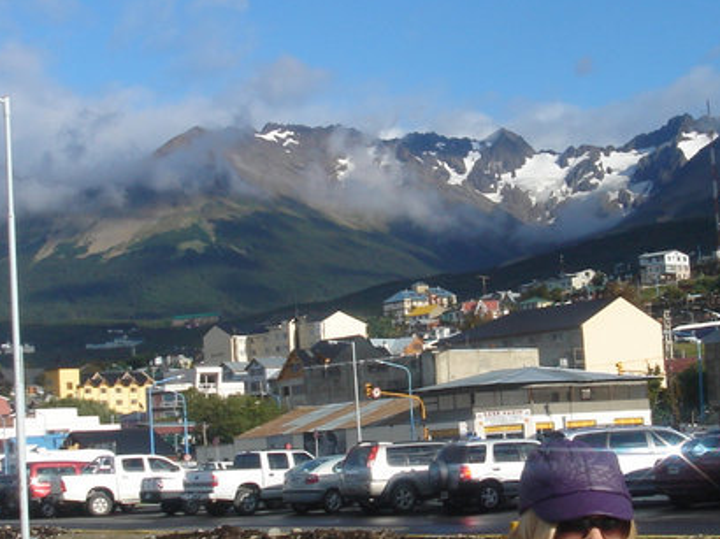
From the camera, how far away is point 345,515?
36.8 metres

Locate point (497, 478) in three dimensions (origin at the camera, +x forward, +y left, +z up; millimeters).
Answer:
(34005, -3367, -5096)

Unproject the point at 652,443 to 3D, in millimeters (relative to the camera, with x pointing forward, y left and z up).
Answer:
(32844, -6930, -4125)

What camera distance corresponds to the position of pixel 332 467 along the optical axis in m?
38.2

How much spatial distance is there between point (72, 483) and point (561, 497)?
1661 inches

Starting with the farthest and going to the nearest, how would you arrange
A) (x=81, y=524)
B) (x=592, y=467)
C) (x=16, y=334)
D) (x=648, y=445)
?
(x=81, y=524) → (x=648, y=445) → (x=16, y=334) → (x=592, y=467)

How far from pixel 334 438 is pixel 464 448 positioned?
146ft

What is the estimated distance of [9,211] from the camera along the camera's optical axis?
92.7 ft

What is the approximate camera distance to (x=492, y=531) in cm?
2644

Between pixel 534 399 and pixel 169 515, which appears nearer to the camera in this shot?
pixel 169 515

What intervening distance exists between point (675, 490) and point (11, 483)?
80.6 feet

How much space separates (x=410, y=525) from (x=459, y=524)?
3.49ft

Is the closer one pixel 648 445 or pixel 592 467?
pixel 592 467

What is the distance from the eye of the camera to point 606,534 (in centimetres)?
347

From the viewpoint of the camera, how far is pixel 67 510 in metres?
44.7

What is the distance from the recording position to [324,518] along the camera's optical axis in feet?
117

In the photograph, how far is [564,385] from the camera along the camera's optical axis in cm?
7614

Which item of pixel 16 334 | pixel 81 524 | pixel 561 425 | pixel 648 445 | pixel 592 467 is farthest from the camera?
pixel 561 425

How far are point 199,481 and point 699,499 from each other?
52.2ft

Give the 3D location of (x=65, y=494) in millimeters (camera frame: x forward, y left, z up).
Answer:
(43927, 9063, -6949)

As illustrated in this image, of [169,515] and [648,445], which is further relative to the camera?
[169,515]

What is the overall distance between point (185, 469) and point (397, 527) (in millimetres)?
17007

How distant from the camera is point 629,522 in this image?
348 centimetres
